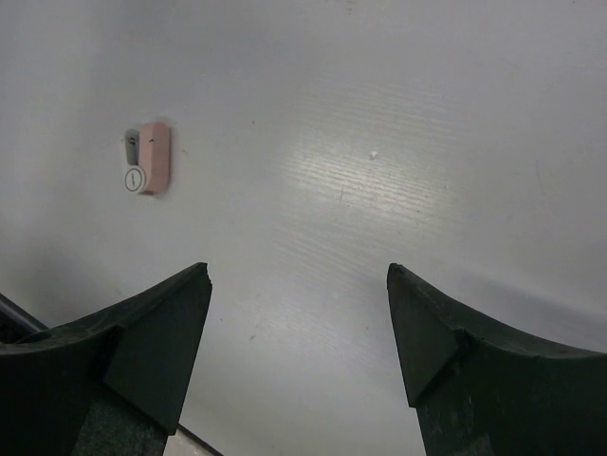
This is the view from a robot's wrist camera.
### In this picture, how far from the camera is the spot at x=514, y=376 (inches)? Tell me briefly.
Estimated at 2.2 inches.

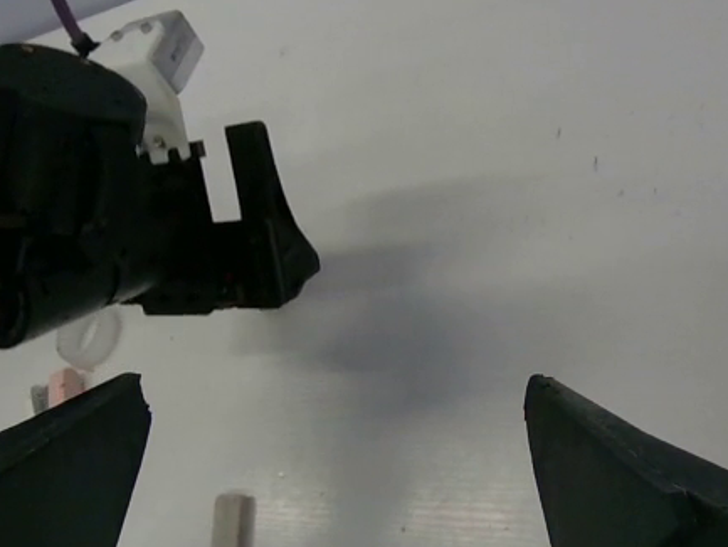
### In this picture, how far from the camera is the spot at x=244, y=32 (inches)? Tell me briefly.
Estimated at 25.3 inches.

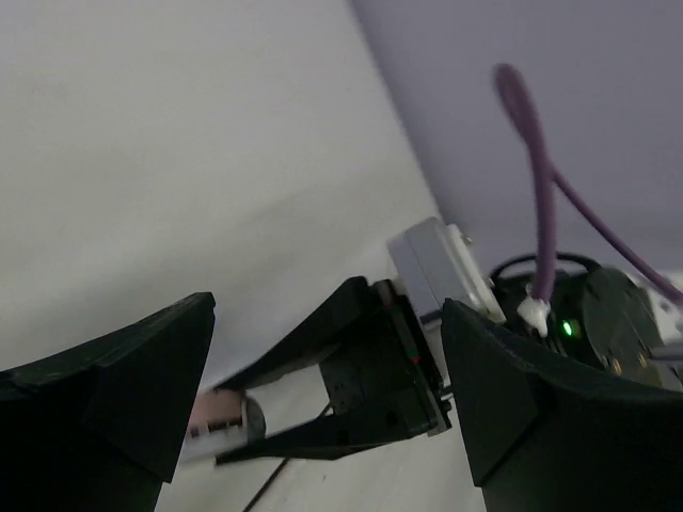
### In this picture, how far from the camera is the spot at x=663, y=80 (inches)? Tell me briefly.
Estimated at 23.4 inches.

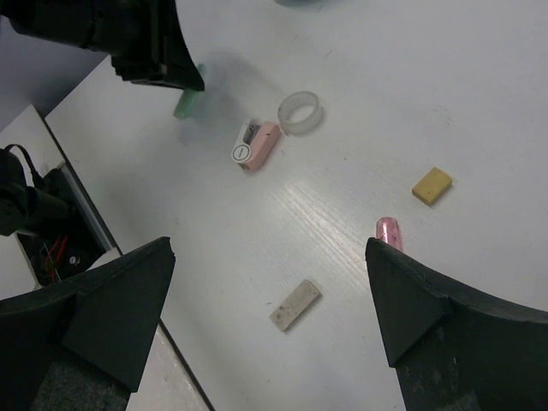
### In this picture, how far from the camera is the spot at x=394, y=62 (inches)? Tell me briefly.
Estimated at 15.9 inches.

